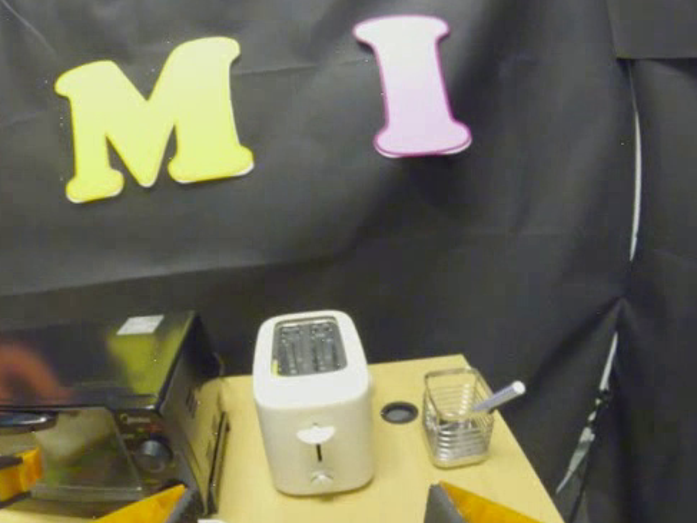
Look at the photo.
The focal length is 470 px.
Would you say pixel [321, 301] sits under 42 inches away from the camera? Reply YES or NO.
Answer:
YES.
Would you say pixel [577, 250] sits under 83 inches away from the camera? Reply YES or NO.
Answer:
YES.
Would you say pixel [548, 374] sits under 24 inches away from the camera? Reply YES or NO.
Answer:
NO.
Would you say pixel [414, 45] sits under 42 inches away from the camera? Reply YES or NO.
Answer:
YES.
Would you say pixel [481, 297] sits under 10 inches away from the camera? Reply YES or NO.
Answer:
NO.
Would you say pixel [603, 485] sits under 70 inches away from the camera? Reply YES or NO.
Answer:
YES.
